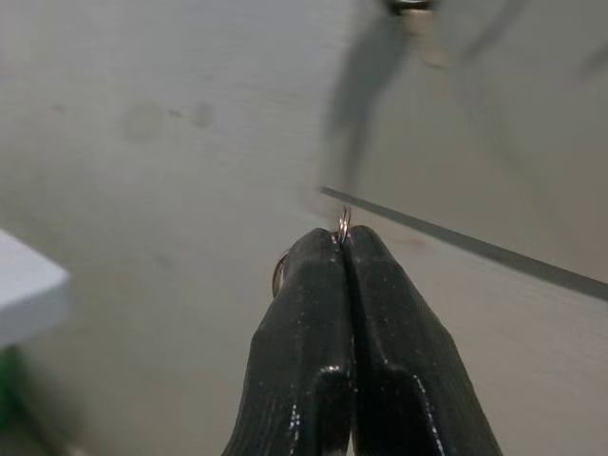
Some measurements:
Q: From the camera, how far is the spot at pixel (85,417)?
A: 83 cm
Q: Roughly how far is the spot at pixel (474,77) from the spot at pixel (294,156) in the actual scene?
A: 15 cm
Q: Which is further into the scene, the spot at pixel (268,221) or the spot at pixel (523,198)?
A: the spot at pixel (268,221)
